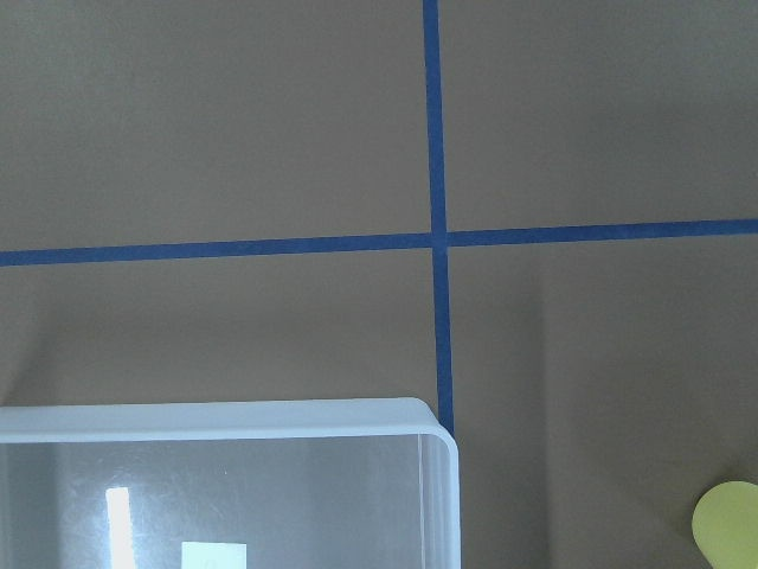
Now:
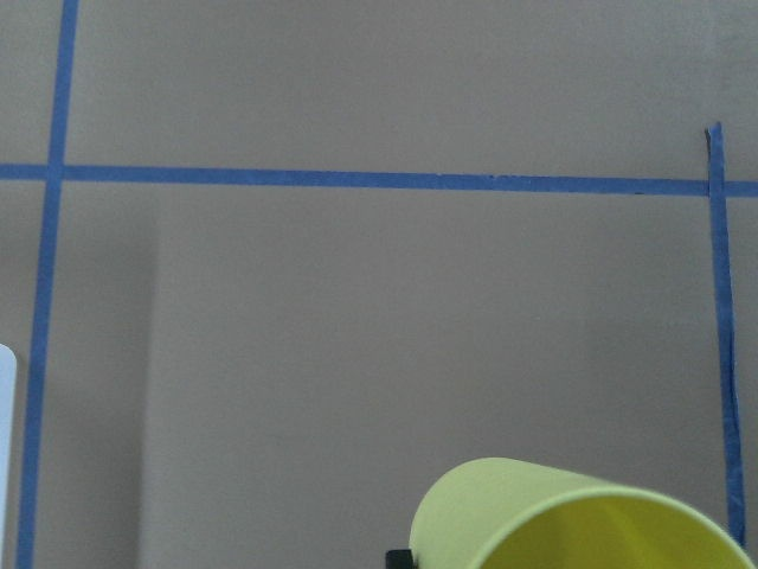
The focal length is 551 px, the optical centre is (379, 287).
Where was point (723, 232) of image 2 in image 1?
out of view
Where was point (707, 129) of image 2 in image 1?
out of view
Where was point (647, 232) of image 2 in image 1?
out of view
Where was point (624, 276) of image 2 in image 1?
out of view
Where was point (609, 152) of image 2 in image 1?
out of view
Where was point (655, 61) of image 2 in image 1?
out of view
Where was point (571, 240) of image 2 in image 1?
out of view
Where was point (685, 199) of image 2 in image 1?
out of view
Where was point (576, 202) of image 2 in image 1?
out of view
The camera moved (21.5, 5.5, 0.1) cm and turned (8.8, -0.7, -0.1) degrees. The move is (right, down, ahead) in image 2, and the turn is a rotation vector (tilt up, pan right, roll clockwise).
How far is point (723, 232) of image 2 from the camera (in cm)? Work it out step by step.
In image 1: out of view, so can't triangulate
Depth by eye ≈ 33.9 cm
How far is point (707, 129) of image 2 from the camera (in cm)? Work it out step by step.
In image 1: out of view, so can't triangulate
Depth by eye ≈ 34.7 cm
